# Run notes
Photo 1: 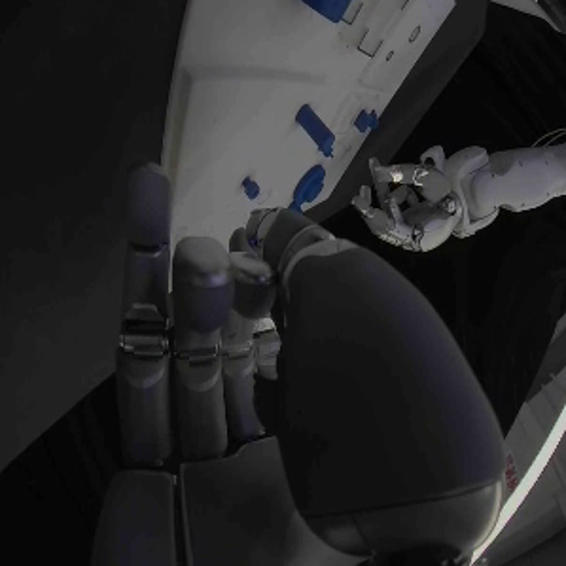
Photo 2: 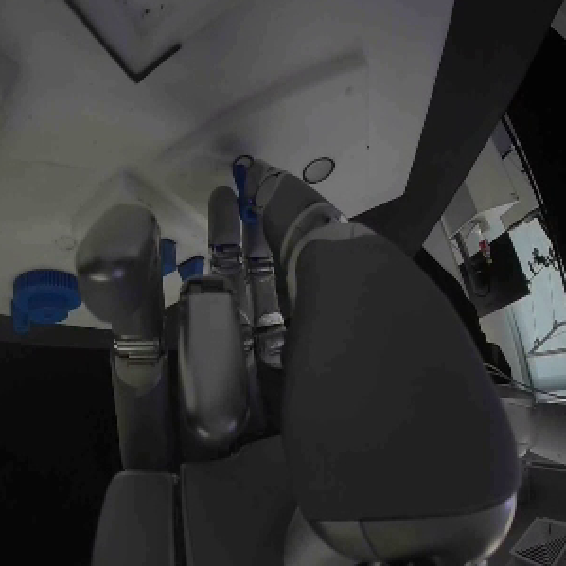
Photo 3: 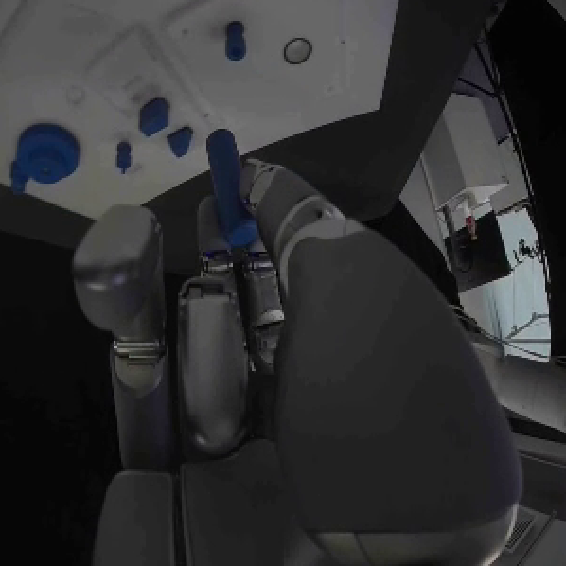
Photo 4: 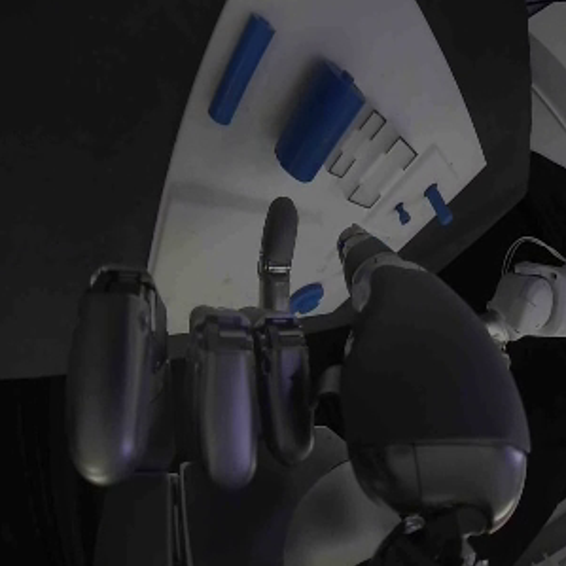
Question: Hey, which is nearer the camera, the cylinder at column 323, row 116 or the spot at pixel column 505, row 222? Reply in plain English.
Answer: The cylinder at column 323, row 116 sits closer.

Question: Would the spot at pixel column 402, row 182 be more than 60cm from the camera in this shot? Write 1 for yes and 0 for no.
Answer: 0

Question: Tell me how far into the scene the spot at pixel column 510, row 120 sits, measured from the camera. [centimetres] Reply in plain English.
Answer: It's 22.8cm away.

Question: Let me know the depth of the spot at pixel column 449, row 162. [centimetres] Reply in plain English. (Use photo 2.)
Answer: Close to 20.7cm.

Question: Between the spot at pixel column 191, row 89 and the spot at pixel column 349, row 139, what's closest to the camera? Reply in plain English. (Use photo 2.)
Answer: That would be the spot at pixel column 191, row 89.

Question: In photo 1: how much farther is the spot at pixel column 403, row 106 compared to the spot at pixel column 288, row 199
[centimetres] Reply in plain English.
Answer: Around 9.6cm deeper.

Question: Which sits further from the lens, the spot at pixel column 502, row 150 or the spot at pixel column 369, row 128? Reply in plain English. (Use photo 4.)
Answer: The spot at pixel column 502, row 150 is further.

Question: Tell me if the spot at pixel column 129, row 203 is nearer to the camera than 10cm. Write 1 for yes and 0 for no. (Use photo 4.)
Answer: 0

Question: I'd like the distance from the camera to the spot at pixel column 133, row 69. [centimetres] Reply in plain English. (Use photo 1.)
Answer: 9.8cm from the camera.

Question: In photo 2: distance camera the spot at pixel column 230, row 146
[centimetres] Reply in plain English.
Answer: Around 11.7cm.

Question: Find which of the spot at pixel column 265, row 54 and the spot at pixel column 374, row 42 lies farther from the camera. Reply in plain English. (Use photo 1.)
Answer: It's the spot at pixel column 374, row 42.

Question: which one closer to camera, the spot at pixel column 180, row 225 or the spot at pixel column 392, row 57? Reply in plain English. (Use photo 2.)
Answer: It looks like the spot at pixel column 392, row 57 is nearer.

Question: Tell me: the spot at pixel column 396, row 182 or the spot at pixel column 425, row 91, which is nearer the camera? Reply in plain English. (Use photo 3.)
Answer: The spot at pixel column 425, row 91 is closer.

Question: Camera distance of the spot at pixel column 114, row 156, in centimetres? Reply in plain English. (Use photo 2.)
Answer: I'd say 10.1cm.

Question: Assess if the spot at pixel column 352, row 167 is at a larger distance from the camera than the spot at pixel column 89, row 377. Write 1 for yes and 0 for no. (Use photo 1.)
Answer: 1

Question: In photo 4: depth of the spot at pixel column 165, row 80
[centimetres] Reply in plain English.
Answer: Looks like 11.4cm.

